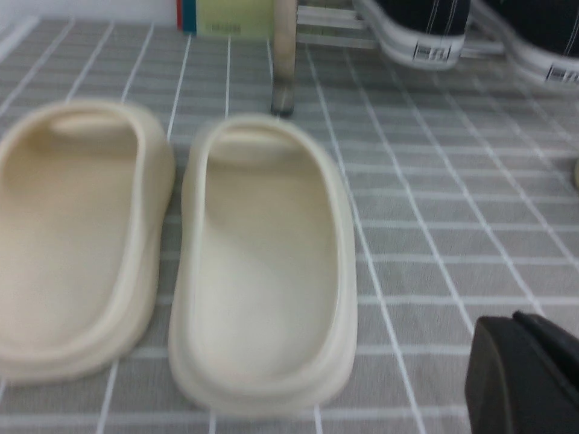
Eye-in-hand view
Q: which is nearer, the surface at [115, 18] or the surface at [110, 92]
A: the surface at [110, 92]
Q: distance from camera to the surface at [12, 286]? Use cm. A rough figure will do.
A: about 27 centimeters
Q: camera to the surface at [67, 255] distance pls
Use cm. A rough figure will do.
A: about 29 centimeters
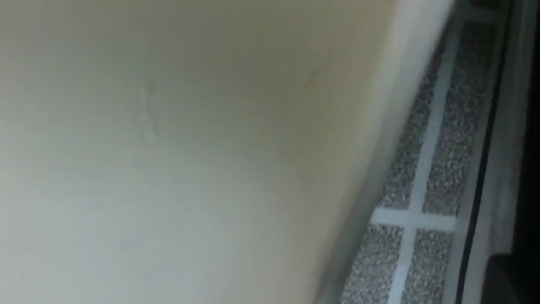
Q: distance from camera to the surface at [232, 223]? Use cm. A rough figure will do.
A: about 12 centimeters
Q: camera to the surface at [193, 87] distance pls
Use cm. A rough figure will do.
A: about 11 centimeters
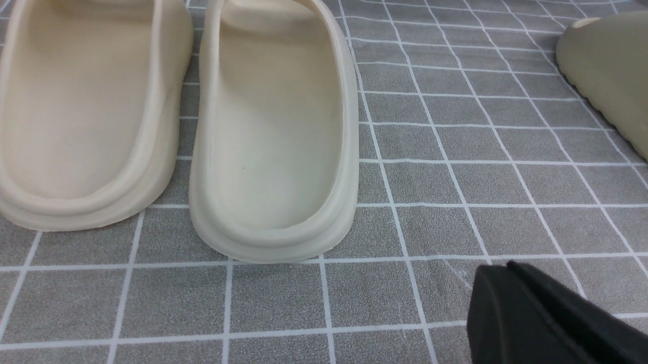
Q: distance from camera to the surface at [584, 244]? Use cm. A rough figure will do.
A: about 27 centimeters
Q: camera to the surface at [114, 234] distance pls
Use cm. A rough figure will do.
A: about 23 centimeters
